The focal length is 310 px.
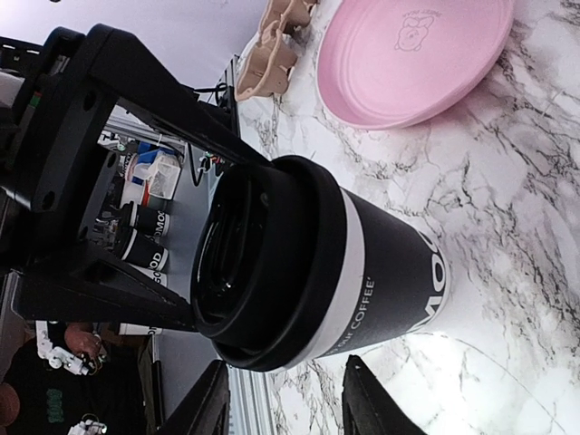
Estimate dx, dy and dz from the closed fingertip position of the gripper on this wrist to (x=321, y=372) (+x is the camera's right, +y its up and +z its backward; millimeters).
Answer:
(30, -75, -136)

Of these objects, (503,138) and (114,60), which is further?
(503,138)

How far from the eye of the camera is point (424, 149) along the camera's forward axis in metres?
0.20

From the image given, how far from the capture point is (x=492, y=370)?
0.408 feet

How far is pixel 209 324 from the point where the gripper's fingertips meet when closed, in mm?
33

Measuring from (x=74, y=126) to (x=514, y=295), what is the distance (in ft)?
0.69

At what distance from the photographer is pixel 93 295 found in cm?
9.9

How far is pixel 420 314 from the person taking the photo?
126 mm

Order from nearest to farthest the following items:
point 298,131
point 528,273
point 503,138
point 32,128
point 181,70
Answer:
1. point 32,128
2. point 528,273
3. point 503,138
4. point 298,131
5. point 181,70

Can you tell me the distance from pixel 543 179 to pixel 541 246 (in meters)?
0.04

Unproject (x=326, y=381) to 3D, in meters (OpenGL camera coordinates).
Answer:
(0.035, -0.132, -0.222)

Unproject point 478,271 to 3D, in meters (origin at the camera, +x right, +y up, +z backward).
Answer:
(0.108, -0.031, -0.148)

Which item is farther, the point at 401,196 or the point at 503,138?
the point at 401,196

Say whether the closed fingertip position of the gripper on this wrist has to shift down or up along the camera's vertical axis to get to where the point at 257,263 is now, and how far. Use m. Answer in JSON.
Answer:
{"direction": "up", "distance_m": 0.038}

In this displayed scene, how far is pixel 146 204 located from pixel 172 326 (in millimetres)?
753

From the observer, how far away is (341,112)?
0.24 m

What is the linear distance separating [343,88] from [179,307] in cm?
23.6

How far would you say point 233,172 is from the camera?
4.77 inches

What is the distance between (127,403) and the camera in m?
0.80

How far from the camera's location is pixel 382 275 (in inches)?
4.01

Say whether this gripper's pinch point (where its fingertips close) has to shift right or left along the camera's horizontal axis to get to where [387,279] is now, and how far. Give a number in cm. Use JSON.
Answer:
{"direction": "right", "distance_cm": 3.5}

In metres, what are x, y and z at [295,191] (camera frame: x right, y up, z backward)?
(0.004, 0.008, -0.101)

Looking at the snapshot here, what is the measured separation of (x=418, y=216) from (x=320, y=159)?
0.418 feet

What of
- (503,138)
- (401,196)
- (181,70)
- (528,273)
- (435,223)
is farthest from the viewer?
(181,70)

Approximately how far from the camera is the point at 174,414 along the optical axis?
2.43 inches

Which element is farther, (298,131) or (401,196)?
(298,131)

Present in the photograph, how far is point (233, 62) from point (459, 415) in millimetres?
710
